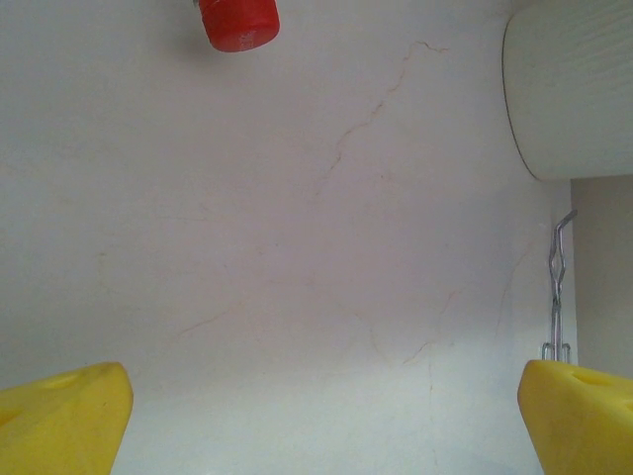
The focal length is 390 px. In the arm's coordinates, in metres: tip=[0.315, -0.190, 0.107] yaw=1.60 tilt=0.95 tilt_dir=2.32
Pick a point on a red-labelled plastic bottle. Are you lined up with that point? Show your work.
Red-labelled plastic bottle: at (238, 25)
Where the gripper would land if lowered straight down: (162, 345)
Error right in the picture ≈ 0.008 m
Error up in the picture ≈ 0.121 m
Picture right, in the arm's axes = (cos(yaw), sin(yaw)) = (cos(1.60), sin(1.60)) = (-0.029, 1.000)
Picture up, in the arm's axes = (-sin(yaw), cos(yaw)) = (-1.000, -0.029)
Move = error right · picture right + error up · picture up = 0.008 · (-0.029, 1.000) + 0.121 · (-1.000, -0.029) = (-0.121, 0.004) m
Goal = tip + move = (0.315, -0.190) + (-0.121, 0.004) = (0.194, -0.186) m
Distance to move = √((-0.121)² + 0.004²) = 0.121 m
Lined up (within 0.02 m)? 0.121 ≥ 0.02, so no
